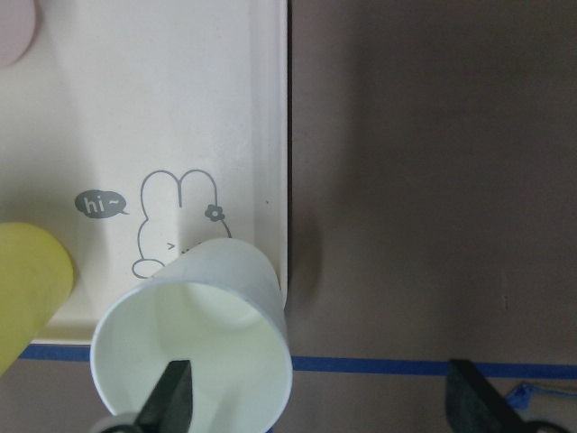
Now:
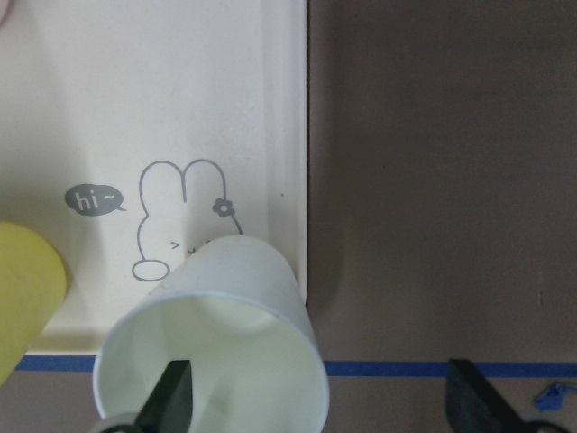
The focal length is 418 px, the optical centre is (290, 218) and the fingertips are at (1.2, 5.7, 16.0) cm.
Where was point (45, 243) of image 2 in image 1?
[56, 241]
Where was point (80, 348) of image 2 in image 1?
[82, 338]
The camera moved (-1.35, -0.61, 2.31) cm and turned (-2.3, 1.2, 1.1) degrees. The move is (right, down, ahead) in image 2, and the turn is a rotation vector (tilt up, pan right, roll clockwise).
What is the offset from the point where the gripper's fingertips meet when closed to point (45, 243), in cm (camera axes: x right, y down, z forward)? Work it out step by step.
Same point in image 1: (56, 241)
Lens distortion: small
With the camera's turn undone = (56, 241) rotated by (2.3, -1.2, -1.1) degrees = (45, 229)
Disparity in y = 229 − 243 = -14 px
Pixels from centre = 229 − 218 = 11 px
Depth = (focal length × move down − pixels from centre × move ahead) ÷ disparity = (418 × (-0.61) − 11 × 2.31) ÷ (-14) = (-254.98 − 25.41) ÷ (-14) = -280.39 ÷ (-14) = 20.0 cm
Right of the camera = (x − centre x) × depth ÷ focal length = (45 − 290) × 20.0 ÷ 418 = -11.7 cm
Down from the camera = (y − centre y) × depth ÷ focal length = (243 − 218) × 20.0 ÷ 418 = 1.2 cm
Offset = (right, down, depth) − fingertips = (-11.7, 1.2, 20.0) − (1.2, 5.7, 16.0) = (-12.9, -4.5, 4.0) cm
If I closed now, would that point be between the fingertips? no
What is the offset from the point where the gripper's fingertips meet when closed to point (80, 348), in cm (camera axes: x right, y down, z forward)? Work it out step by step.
Same point in image 1: (82, 338)
Lens distortion: small
With the camera's turn undone = (82, 338) rotated by (2.3, -1.2, -1.1) degrees = (75, 325)
Disparity in y = 325 − 348 = -23 px
Pixels from centre = 325 − 218 = 107 px
Depth = (focal length × move down − pixels from centre × move ahead) ÷ disparity = (418 × (-0.61) − 107 × 2.31) ÷ (-23) = (-254.98 − 247.17) ÷ (-23) = -502.15 ÷ (-23) = 21.8 cm
Right of the camera = (x − centre x) × depth ÷ focal length = (80 − 290) × 21.8 ÷ 418 = -11.0 cm
Down from the camera = (y − centre y) × depth ÷ focal length = (348 − 218) × 21.8 ÷ 418 = 6.8 cm
Offset = (right, down, depth) − fingertips = (-11.0, 6.8, 21.8) − (1.2, 5.7, 16.0) = (-12.2, 1.1, 5.8) cm
If I closed now, would that point be between the fingertips? no
